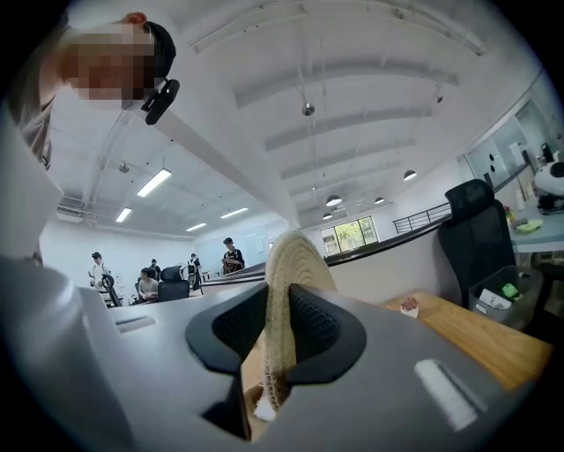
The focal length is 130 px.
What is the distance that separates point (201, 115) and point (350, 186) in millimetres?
6464

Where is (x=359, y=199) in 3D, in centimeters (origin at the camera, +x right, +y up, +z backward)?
(421.3, 111.3, -637.0)

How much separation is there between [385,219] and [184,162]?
8.79 meters

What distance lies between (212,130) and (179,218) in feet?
20.93

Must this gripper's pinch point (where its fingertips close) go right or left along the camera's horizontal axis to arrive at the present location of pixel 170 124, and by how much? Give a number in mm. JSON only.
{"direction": "left", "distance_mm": 860}

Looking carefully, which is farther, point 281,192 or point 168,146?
point 281,192

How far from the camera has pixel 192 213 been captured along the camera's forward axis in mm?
5725

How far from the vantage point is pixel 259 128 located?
8.683 ft

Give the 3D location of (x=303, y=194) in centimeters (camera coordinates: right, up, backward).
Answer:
(107.3, 121.3, -598.8)

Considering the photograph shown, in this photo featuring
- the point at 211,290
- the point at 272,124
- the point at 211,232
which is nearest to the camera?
the point at 211,290

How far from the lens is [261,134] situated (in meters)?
2.84

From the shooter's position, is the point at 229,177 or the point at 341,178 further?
the point at 341,178

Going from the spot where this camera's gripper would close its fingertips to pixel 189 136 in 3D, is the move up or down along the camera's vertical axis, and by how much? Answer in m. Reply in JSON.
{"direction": "up", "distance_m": 0.788}

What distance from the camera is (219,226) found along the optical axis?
6263 millimetres

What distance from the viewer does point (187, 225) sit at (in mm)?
6094

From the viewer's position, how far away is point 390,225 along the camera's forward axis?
5.83 m

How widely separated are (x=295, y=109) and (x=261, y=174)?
5.312ft

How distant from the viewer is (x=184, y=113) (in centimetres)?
77.0

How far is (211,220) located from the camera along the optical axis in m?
6.21

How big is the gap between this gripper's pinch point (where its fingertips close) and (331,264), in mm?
562

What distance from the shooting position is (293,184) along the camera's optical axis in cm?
526.8

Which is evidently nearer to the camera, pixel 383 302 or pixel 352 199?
pixel 383 302

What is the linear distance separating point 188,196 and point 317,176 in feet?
16.45

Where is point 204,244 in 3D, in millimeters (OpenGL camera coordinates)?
(-3865, -1170, -6166)

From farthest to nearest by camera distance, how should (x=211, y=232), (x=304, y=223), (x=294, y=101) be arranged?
1. (x=304, y=223)
2. (x=211, y=232)
3. (x=294, y=101)

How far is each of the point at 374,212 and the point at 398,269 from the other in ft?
24.29

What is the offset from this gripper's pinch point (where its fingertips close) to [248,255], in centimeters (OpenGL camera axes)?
(-140.6, -146.3, -554.6)
